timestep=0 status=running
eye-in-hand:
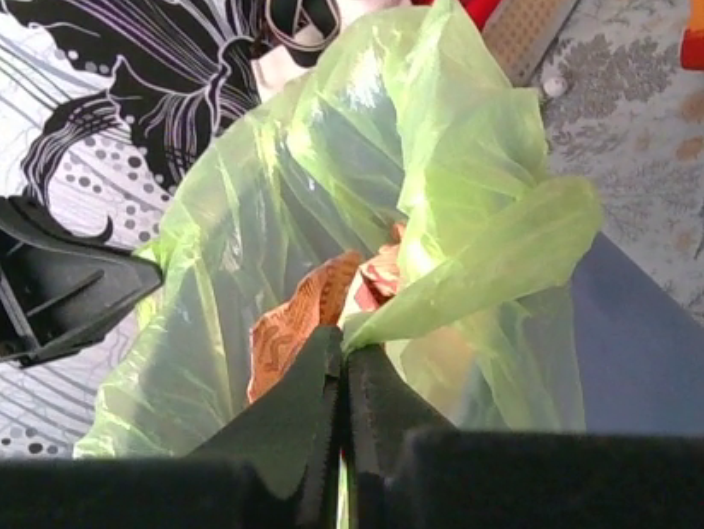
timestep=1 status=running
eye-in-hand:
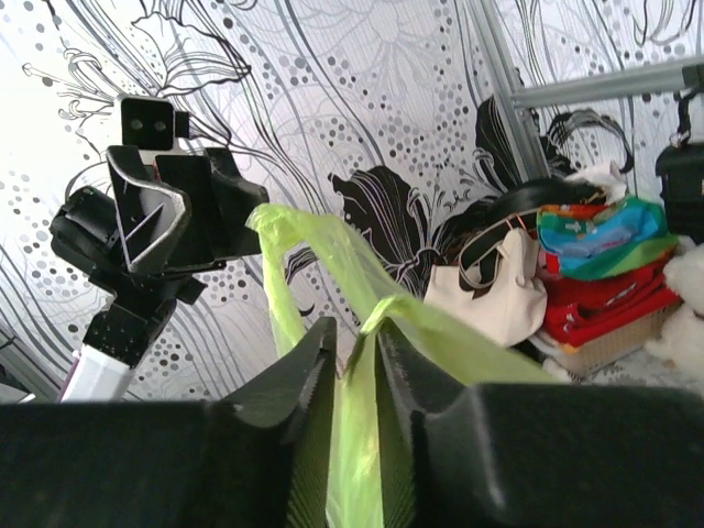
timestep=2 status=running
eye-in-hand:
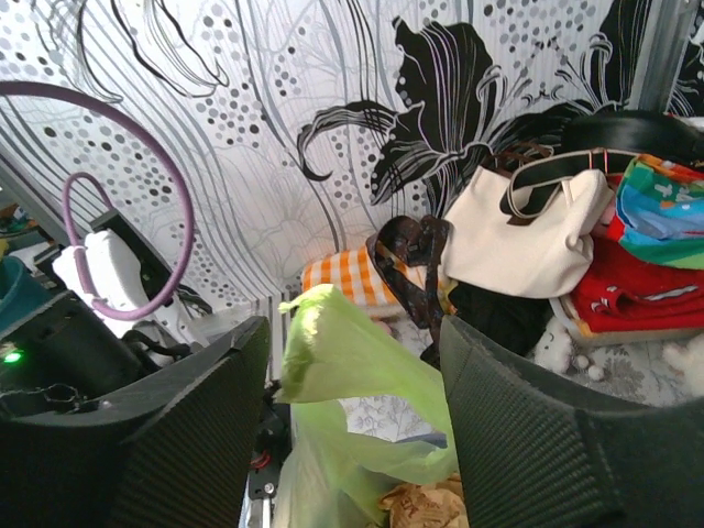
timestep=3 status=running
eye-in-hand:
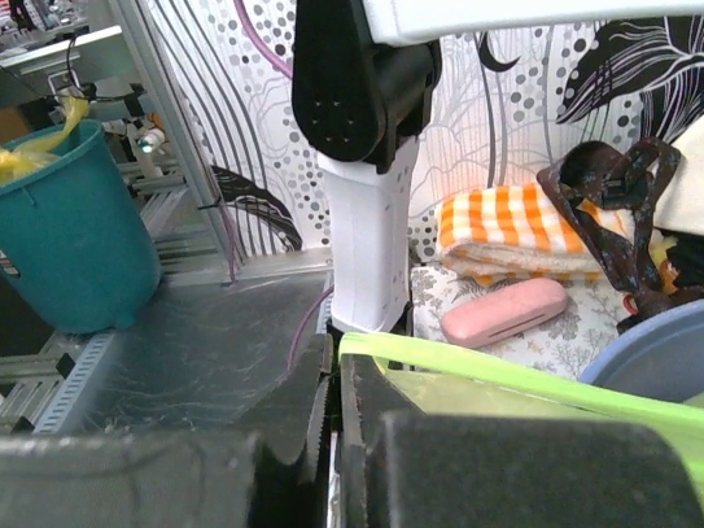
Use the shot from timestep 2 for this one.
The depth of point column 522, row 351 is 70.4cm.
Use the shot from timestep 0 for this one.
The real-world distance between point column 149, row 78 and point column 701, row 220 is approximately 65.3cm.
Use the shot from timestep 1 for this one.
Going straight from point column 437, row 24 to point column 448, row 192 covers 33.3cm.
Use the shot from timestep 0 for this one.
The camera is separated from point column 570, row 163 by 61.4cm.
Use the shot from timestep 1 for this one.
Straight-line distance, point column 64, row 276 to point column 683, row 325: 100.6cm.
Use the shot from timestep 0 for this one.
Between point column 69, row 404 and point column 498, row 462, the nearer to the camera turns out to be point column 498, row 462.
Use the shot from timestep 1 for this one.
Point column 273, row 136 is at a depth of 79.2cm.
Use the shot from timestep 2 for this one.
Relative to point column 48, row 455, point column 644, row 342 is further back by 62.7cm.
